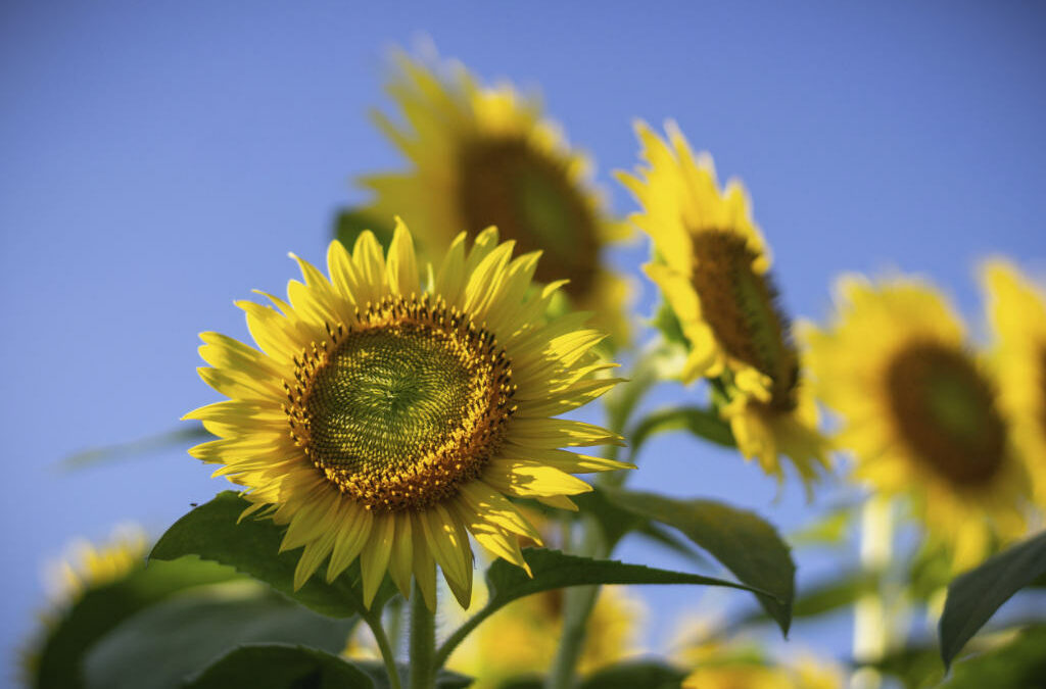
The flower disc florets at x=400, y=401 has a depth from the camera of 25 inches.
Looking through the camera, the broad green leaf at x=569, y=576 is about 24 inches away.
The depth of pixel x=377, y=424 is 25 inches.
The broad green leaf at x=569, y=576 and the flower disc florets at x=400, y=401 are 4 inches apart.
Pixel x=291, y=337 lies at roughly 24 inches from the camera.
